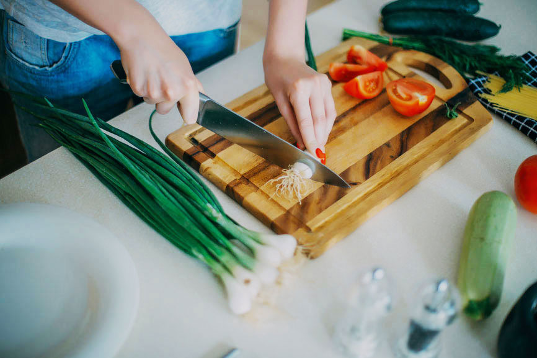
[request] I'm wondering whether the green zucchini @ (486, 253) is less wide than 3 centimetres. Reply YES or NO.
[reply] NO
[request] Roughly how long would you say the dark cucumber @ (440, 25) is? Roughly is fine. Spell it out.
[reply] twenty centimetres
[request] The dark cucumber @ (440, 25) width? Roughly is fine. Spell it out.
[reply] four centimetres
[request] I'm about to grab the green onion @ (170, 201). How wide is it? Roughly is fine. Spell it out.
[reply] eight centimetres
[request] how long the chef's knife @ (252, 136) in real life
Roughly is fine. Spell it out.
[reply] thirty-six centimetres
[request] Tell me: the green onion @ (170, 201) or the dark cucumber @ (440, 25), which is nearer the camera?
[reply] the green onion
